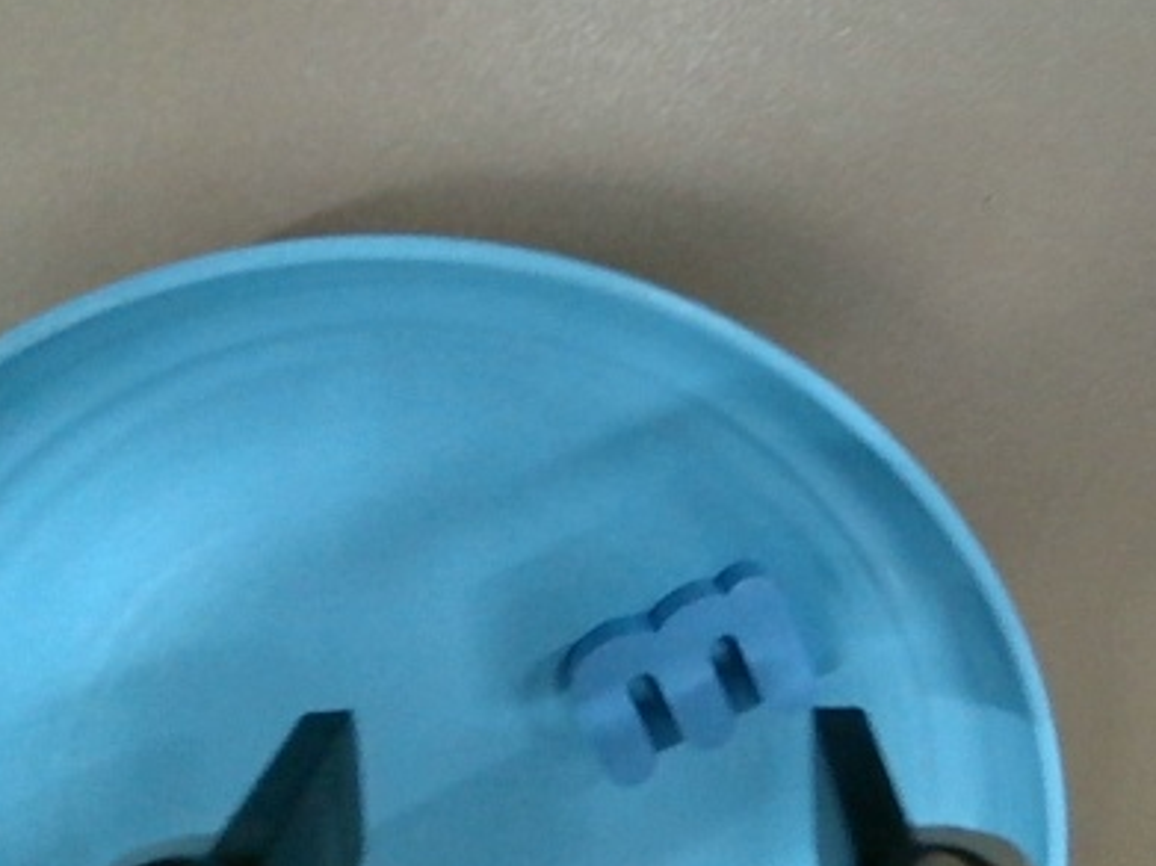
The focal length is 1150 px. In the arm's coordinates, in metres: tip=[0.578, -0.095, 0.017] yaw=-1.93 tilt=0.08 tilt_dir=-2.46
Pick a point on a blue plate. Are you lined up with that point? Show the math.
Blue plate: pixel (255, 486)
Where the gripper would land: (582, 716)
Gap right in the picture ≈ -0.048 m
Gap up in the picture ≈ 0.036 m
Picture right, in the arm's axes = (cos(yaw), sin(yaw)) = (cos(-1.93), sin(-1.93)) = (-0.352, -0.936)
Picture up, in the arm's axes = (-sin(yaw), cos(yaw)) = (0.936, -0.352)
Move = gap right × picture right + gap up × picture up = -0.048 × (-0.352, -0.936) + 0.036 × (0.936, -0.352) = (0.051, 0.032) m
New position = tip + move = (0.578, -0.095) + (0.051, 0.032) = (0.629, -0.063) m
Length of the move = √(0.051² + 0.032²) = 0.060 m
Lined up (within 0.02 m)? 0.060 ≥ 0.02, so no
